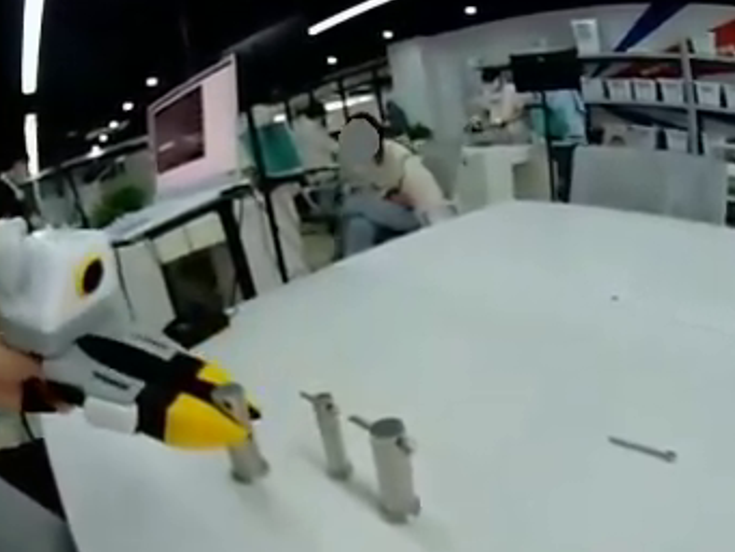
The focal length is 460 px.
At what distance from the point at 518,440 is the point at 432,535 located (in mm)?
102

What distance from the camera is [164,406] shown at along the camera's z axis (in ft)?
0.742

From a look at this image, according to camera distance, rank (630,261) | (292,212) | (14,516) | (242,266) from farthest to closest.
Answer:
(292,212) > (242,266) > (630,261) > (14,516)

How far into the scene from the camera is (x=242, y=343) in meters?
0.546

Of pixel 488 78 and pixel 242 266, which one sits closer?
pixel 242 266

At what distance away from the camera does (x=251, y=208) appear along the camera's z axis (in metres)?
2.255

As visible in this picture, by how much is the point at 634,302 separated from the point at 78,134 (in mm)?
5961

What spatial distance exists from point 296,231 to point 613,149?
173.8cm

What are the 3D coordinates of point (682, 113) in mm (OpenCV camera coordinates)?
(3331, -1960, 3853)

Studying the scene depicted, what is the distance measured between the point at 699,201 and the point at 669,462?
910 mm

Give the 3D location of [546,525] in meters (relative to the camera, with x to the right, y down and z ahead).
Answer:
(0.105, 0.135, 0.217)

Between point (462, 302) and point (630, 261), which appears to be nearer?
point (462, 302)

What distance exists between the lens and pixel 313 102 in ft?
17.657

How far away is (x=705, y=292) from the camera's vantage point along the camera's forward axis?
1.608ft

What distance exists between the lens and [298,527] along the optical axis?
246 millimetres

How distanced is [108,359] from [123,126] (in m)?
5.829

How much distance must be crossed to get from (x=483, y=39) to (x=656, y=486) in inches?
243.54

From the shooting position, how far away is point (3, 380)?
22.3 centimetres

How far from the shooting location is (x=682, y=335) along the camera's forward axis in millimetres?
396

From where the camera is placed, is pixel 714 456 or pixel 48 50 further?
pixel 48 50

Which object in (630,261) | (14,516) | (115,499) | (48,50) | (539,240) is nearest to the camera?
(14,516)

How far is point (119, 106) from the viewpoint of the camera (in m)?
4.857

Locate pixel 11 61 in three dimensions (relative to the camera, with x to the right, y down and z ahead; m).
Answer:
(-3.390, -2.427, 3.169)
